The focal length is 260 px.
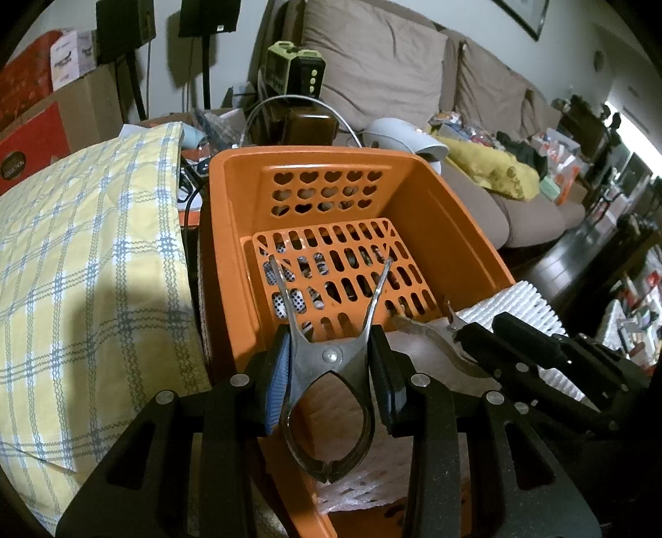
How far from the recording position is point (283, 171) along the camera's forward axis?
22.4 centimetres

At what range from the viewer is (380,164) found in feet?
0.860

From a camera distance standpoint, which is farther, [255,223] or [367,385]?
[255,223]

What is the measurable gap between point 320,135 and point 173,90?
840 millimetres

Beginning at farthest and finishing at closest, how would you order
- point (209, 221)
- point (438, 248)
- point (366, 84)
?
point (366, 84) > point (438, 248) > point (209, 221)

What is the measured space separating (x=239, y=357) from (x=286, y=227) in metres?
0.186

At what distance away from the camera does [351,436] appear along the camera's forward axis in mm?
95

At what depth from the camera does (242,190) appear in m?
0.221

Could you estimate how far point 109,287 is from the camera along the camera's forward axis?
9.2cm

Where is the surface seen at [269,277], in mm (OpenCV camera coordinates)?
(-54, 11, 230)

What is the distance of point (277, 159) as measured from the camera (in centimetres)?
21.6

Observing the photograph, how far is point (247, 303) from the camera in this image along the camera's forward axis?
0.426 ft

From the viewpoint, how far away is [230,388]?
0.231ft

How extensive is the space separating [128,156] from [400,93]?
76.6 centimetres

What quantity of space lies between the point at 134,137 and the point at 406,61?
0.818m

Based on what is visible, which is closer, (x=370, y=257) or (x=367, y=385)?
(x=367, y=385)

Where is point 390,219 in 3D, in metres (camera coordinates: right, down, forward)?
(0.080, -0.061, 0.321)
